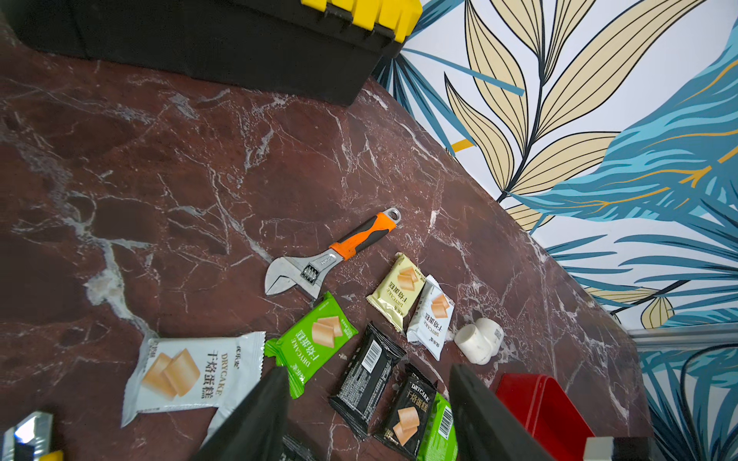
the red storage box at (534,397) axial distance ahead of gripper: 130 millimeters.
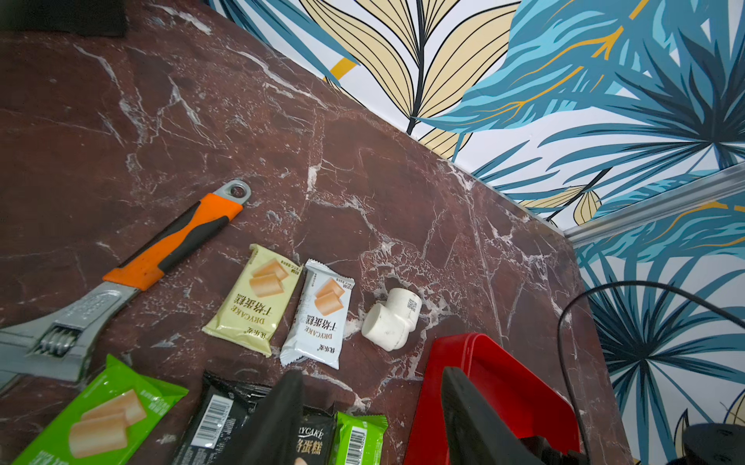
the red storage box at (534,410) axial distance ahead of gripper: 147 millimeters.
